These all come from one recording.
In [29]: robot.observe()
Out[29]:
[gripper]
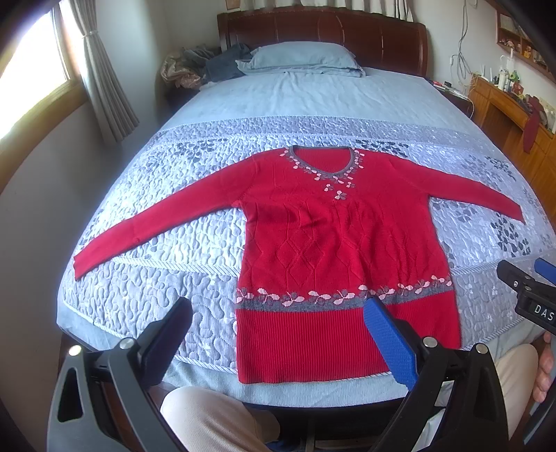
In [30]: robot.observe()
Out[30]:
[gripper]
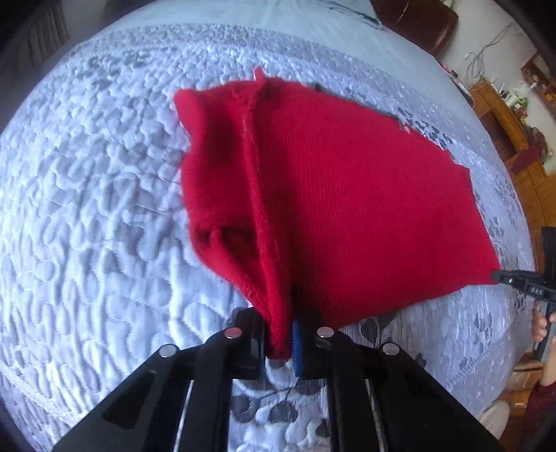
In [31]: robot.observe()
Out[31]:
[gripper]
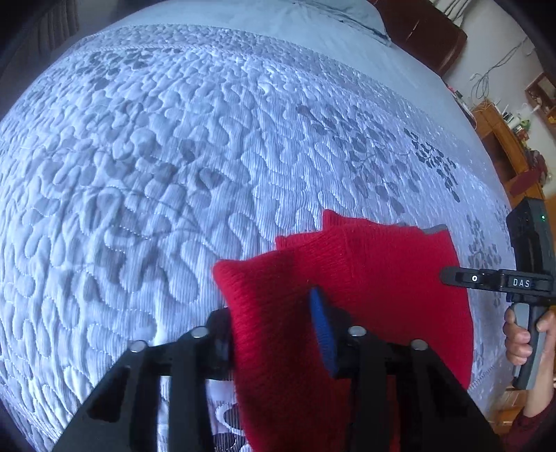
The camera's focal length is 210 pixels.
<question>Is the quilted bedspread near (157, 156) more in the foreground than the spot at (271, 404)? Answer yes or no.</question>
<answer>no</answer>
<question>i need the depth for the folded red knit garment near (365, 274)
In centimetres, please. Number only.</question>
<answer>14.0</answer>
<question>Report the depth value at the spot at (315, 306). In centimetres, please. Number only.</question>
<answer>10.8</answer>
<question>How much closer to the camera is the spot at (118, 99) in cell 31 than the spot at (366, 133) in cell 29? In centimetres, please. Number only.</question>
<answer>48.8</answer>
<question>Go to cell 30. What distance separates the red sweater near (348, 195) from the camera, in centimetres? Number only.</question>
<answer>17.5</answer>
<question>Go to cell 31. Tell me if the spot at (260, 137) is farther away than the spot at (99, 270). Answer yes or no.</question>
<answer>yes</answer>
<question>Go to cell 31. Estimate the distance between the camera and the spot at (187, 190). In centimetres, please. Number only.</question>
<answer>14.6</answer>
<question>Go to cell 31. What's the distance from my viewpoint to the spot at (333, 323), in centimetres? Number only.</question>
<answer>8.6</answer>
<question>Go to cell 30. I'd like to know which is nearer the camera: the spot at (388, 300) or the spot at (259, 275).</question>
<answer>spot at (259, 275)</answer>
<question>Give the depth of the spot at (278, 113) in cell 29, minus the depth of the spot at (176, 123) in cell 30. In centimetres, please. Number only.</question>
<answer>57.5</answer>
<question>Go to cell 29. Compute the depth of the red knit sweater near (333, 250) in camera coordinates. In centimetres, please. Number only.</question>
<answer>36.3</answer>
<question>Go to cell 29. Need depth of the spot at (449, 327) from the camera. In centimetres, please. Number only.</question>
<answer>25.1</answer>
